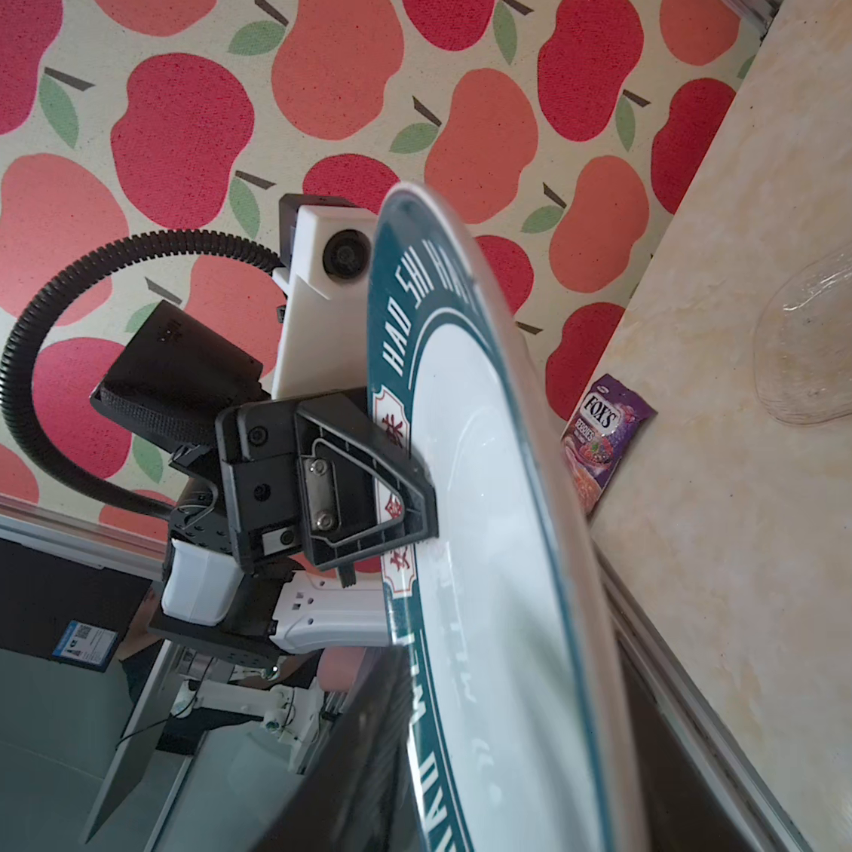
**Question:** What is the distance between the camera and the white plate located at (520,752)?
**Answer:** 4.2 inches.

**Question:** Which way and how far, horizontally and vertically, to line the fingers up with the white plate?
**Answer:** Slide 0.2 inches to the right and 1.1 inches down.

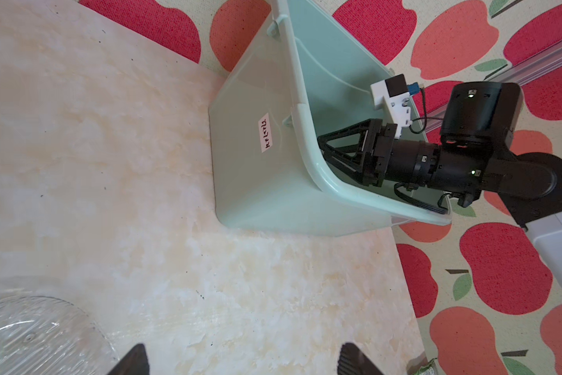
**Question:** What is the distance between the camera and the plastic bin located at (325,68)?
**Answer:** 16.3 inches.

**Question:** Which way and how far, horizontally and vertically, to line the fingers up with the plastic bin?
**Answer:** Slide 5.2 inches to the right and 3.3 inches up.

